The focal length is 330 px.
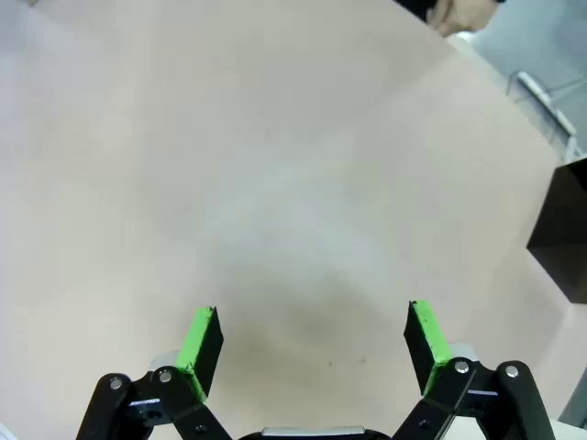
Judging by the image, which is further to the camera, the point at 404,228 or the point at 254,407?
the point at 404,228

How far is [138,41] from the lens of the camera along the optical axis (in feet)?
0.822

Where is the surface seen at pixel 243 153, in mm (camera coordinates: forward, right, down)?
(252, -39, -57)

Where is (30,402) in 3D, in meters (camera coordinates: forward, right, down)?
(0.209, -0.247, 0.165)

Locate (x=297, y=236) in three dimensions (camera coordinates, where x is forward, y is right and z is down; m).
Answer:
(0.251, 0.003, 0.007)

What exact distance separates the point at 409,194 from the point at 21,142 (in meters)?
0.356

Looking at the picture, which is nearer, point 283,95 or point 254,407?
point 254,407

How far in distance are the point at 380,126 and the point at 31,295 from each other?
13.23 inches

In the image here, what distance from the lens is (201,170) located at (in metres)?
0.247

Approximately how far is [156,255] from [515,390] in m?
0.237

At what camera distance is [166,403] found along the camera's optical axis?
3.14 inches

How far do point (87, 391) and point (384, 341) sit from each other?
0.254m

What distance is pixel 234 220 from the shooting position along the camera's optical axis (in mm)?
247

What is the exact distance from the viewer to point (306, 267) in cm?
25.0

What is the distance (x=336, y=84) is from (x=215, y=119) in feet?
0.347

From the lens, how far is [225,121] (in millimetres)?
253

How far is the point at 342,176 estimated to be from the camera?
260 mm

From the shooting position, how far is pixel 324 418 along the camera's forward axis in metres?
0.240

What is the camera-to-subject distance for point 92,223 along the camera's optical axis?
0.233m

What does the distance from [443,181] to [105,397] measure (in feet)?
0.925
